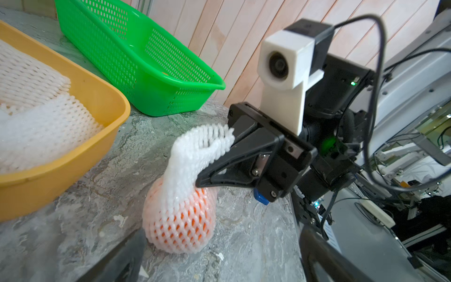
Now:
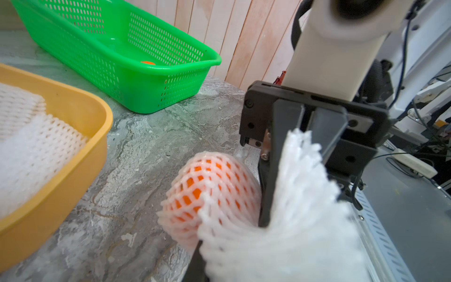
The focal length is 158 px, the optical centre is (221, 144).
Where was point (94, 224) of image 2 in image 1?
[91, 200]
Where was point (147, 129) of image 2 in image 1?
[150, 129]
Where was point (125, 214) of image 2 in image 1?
[120, 198]
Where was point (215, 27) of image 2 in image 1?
[223, 58]
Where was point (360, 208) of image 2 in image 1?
[327, 239]
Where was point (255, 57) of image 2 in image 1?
[254, 91]
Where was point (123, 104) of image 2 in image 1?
[132, 103]
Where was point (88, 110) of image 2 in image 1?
[107, 100]
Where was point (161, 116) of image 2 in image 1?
[164, 121]
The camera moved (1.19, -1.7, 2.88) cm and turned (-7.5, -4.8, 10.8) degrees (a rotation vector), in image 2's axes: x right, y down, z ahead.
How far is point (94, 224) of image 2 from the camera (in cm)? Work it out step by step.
Match in image 1: (91, 200)
Lens distortion: small, but non-square pixels can throw off triangulation
Estimated depth ≈ 15.0 cm
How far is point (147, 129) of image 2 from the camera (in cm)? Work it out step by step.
Match in image 1: (150, 129)
Lens distortion: small
With the camera's turn undone = (150, 129) rotated by (7.5, 4.8, -10.8) degrees = (161, 121)
Disparity in x = 161 - 147 = 14 px
Pixels from centre = 161 - 221 = -60 px
Depth = (focal length * move right - pixels from centre * move ahead) / disparity = (158 * 1.19 - (-60) * 2.88) / 14 = (188.02 - (-172.8)) / 14 = 360.82 / 14 = 25.8 cm
